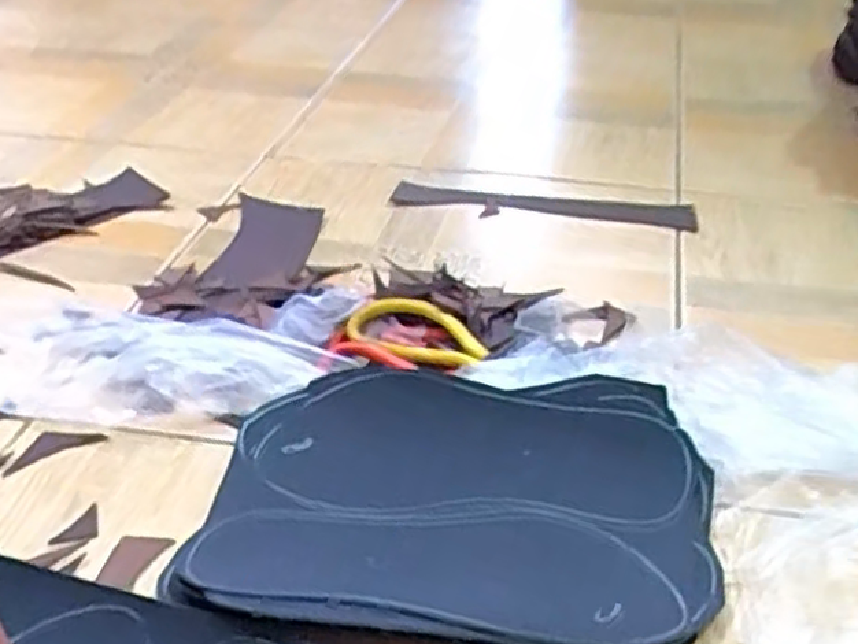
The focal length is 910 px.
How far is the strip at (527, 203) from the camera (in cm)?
82.4
